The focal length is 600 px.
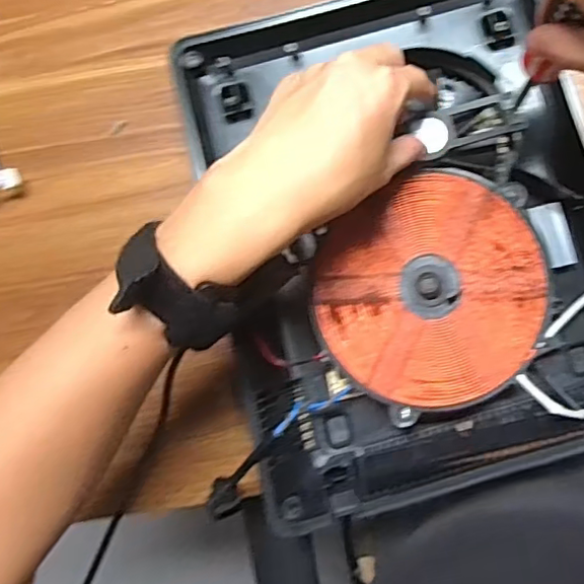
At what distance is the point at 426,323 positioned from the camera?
0.391 meters

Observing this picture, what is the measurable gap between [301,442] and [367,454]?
51mm

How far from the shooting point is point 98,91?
1.649 ft

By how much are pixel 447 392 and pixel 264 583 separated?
0.272 meters

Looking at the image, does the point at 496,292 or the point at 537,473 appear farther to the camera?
the point at 537,473

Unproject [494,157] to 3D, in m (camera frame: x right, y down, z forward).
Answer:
(0.152, -0.100, 0.414)

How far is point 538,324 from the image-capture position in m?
0.372

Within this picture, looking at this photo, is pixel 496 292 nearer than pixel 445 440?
Yes

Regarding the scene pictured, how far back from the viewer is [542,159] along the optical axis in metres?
0.402

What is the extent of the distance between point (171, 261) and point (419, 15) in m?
0.261

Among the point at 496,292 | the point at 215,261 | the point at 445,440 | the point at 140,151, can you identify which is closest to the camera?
the point at 215,261

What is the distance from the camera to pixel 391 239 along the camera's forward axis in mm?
400

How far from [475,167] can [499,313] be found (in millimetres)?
109

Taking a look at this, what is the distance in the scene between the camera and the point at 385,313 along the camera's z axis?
397 mm

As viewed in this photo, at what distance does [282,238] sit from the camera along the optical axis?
0.980ft

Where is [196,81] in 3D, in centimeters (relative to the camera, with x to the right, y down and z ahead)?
(-6.7, -15.9, 44.7)

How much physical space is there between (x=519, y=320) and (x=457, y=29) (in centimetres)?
22.2

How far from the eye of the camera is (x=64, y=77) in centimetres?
50.8

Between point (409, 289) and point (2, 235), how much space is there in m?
0.325

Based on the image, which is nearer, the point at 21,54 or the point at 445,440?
the point at 445,440

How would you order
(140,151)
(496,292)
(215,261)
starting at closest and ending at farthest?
1. (215,261)
2. (496,292)
3. (140,151)

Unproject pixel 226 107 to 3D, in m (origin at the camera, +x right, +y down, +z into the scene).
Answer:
(-0.045, -0.141, 0.450)

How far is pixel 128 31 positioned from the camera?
50.2cm
